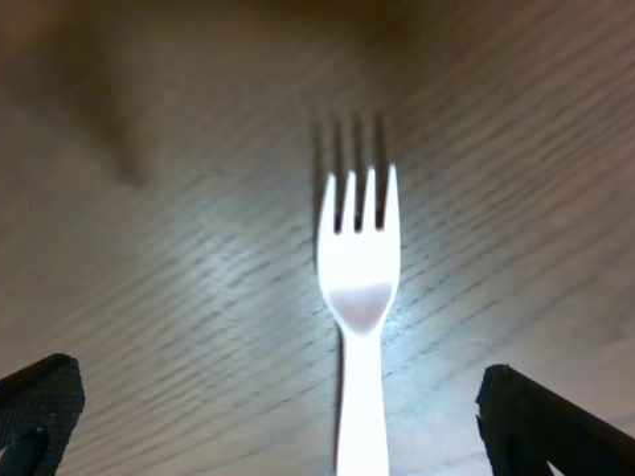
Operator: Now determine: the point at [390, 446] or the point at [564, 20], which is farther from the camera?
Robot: My answer is the point at [390, 446].
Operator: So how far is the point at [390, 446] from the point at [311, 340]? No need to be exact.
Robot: Roughly 3 inches.
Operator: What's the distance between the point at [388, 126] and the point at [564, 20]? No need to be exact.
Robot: About 2 inches.
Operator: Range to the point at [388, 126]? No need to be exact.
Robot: I'd say 5 inches.
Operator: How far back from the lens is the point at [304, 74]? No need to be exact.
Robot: Around 4 inches.
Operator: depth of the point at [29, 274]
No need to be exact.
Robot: The point at [29, 274] sits about 5 inches away.
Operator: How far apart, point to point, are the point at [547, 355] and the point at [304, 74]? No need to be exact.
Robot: About 5 inches.
